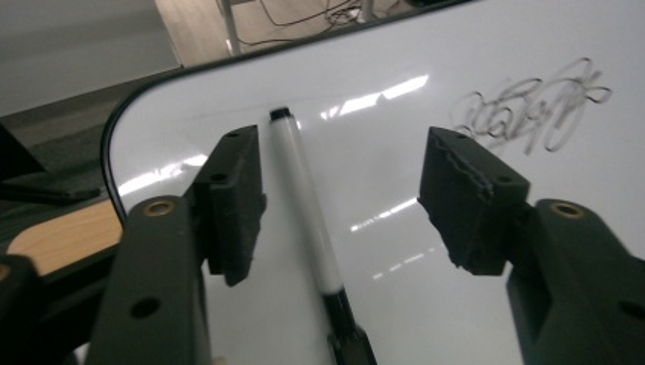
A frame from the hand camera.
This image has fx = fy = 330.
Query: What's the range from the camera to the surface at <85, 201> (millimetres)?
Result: 1097 mm.
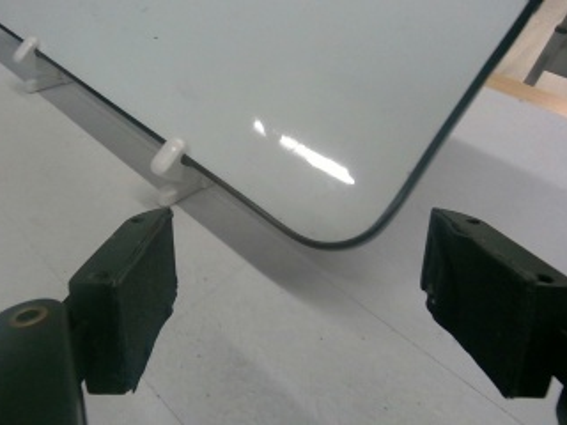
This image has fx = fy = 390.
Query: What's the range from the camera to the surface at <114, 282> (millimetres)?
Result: 65 mm.
